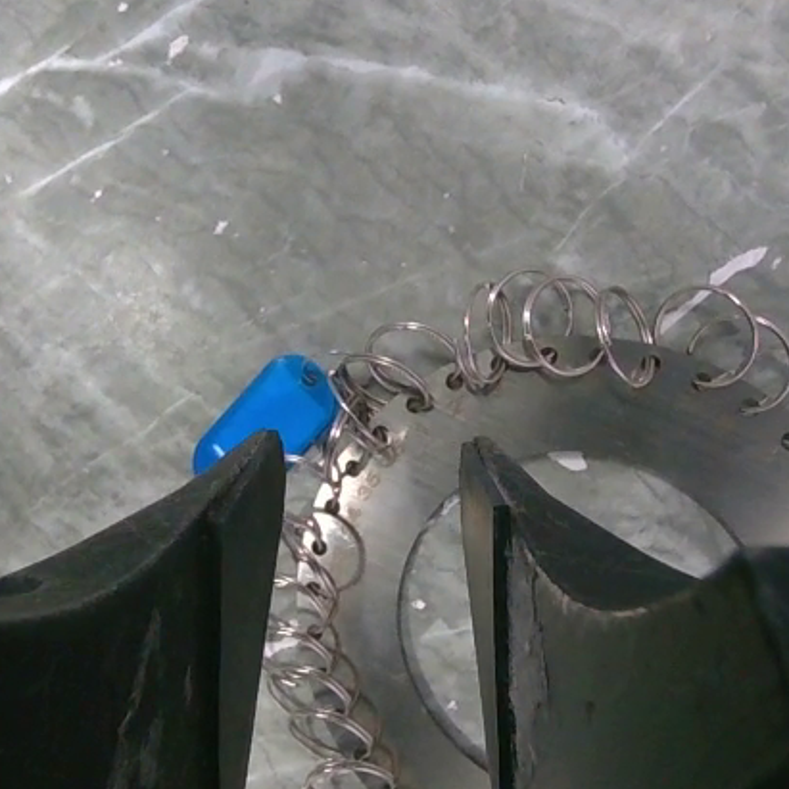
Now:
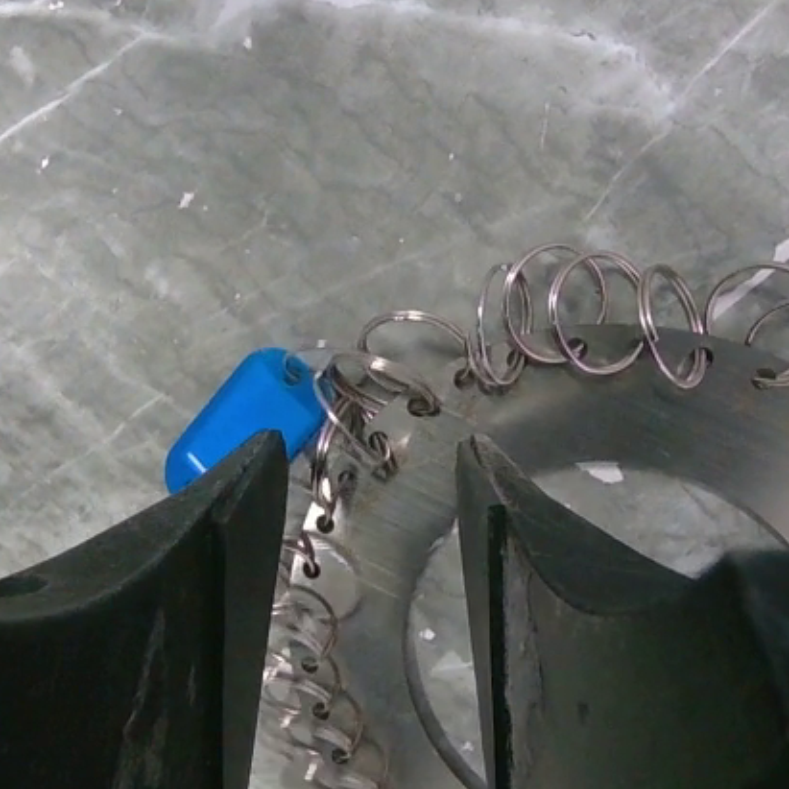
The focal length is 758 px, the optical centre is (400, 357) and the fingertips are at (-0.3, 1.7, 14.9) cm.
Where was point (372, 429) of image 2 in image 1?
[375, 424]
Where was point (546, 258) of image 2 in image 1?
[523, 280]
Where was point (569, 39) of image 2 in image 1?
[544, 103]
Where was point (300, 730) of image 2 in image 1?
[303, 692]
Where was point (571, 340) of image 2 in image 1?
[543, 349]
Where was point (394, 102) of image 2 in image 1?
[399, 150]
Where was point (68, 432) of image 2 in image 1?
[106, 427]
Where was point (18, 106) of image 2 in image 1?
[77, 145]
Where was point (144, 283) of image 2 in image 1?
[181, 297]
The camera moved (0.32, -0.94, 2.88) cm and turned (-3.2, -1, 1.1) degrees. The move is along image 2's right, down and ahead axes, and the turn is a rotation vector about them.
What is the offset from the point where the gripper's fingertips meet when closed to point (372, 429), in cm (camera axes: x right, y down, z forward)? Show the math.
Match in image 1: (375, 424)
Lens distortion: small
Without the rotation = (375, 424) rotated by (3.2, 1, -1.1) degrees = (389, 382)
Shift in y = 382 - 429 = -47 px
Pixels from centre = 382 - 357 = 25 px
Depth = (focal length * move down - pixels from centre * move ahead) / shift = (758 * (-0.94) - 25 * 2.88) / (-47) = (-712.52 - 72) / (-47) = -784.52 / (-47) = 16.7 cm
Right of the camera = (x - centre x) * depth / focal length = (372 - 400) * 16.7 / 758 = -0.6 cm
Down from the camera = (y - centre y) * depth / focal length = (429 - 357) * 16.7 / 758 = 1.6 cm
From the fingertips = (right, down, depth) - fingertips = (-0.6, 1.6, 16.7) - (-0.3, 1.7, 14.9) = (-0.3, -0.1, 1.8) cm
If I closed now, would that point be between the fingertips? maybe
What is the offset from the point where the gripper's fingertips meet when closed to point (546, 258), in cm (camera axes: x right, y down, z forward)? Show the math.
Match in image 1: (523, 280)
Lens distortion: small
Without the rotation = (523, 280) rotated by (3.2, 1, -1.1) degrees = (536, 234)
Shift in y = 234 - 258 = -24 px
Pixels from centre = 234 - 357 = -123 px
Depth = (focal length * move down - pixels from centre * move ahead) / shift = (758 * (-0.94) - (-123) * 2.88) / (-24) = (-712.52 - (-354.24)) / (-24) = -358.28 / (-24) = 14.9 cm
Right of the camera = (x - centre x) * depth / focal length = (546 - 400) * 14.9 / 758 = 2.9 cm
Down from the camera = (y - centre y) * depth / focal length = (258 - 357) * 14.9 / 758 = -1.9 cm
From the fingertips = (right, down, depth) - fingertips = (2.9, -1.9, 14.9) - (-0.3, 1.7, 14.9) = (3.2, -3.6, 0.0) cm
If I closed now, would that point be between the fingertips? no
